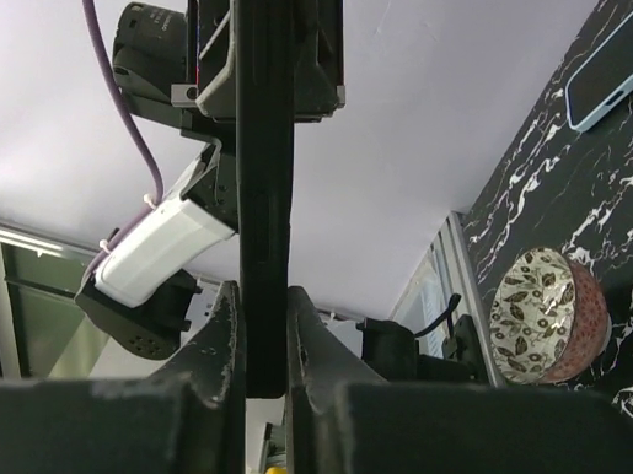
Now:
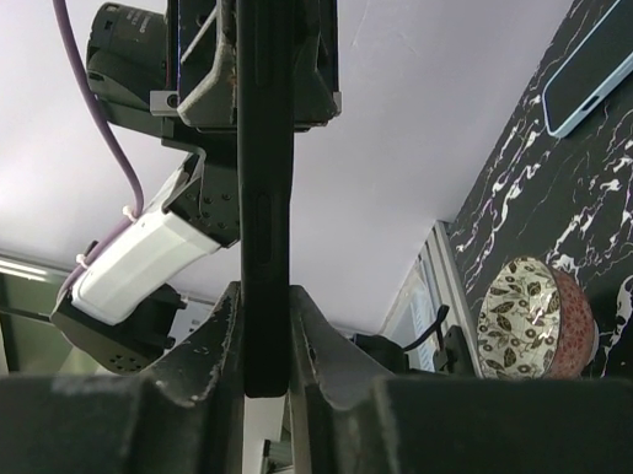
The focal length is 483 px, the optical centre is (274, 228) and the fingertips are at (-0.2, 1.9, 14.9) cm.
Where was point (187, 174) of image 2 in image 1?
[204, 164]
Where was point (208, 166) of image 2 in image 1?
[223, 155]
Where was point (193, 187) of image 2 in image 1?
[209, 175]
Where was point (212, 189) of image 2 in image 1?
[226, 177]
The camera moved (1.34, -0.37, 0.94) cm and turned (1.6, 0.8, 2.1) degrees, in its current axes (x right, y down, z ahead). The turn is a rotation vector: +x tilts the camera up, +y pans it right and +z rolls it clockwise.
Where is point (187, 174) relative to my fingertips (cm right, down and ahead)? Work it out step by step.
Same point in image 1: (204, 164)
Lens distortion: small
Corrected for the turn = (204, 164) rotated by (-1.6, -0.8, -2.1) degrees = (195, 180)
Parallax in x = 195 - 187 = 8 px, too small to triangulate
Depth ~ 35.5 cm
Right of the camera = (x - centre x) * depth / focal length = (187 - 274) * 35.5 / 483 = -6.4 cm
Down from the camera = (y - centre y) * depth / focal length = (174 - 228) * 35.5 / 483 = -4.0 cm
Offset = (right, down, depth) - fingertips = (-6.4, -4.0, 35.5) - (-0.2, 1.9, 14.9) = (-6.2, -5.9, 20.6) cm
If I closed now, would that point be between the fingertips? no
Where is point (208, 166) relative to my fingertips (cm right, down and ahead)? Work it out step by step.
Same point in image 1: (223, 155)
Lens distortion: small
Corrected for the turn = (223, 155) rotated by (-1.6, -0.8, -2.1) degrees = (214, 171)
Parallax in x = 214 - 208 = 6 px, too small to triangulate
Depth ~ 30.0 cm
Right of the camera = (x - centre x) * depth / focal length = (208 - 274) * 30.0 / 483 = -4.1 cm
Down from the camera = (y - centre y) * depth / focal length = (166 - 228) * 30.0 / 483 = -3.9 cm
Offset = (right, down, depth) - fingertips = (-4.1, -3.9, 30.0) - (-0.2, 1.9, 14.9) = (-3.9, -5.8, 15.1) cm
If I closed now, would that point be between the fingertips? no
